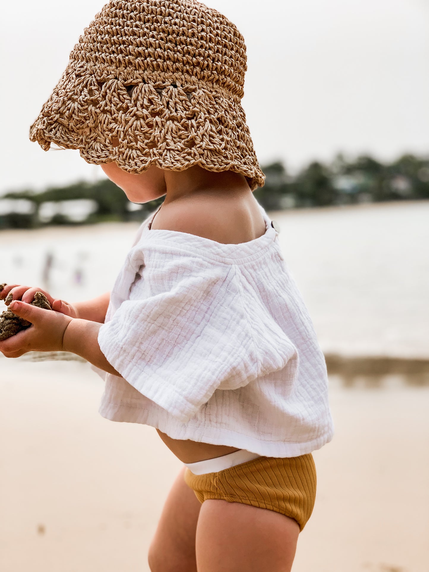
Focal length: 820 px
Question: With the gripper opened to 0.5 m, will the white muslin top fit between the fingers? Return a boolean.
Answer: true

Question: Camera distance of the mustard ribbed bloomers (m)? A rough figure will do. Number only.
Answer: 0.86

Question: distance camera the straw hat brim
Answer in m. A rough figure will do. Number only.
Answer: 0.82

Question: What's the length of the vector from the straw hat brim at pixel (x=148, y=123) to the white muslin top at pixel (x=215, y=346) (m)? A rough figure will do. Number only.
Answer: 0.24

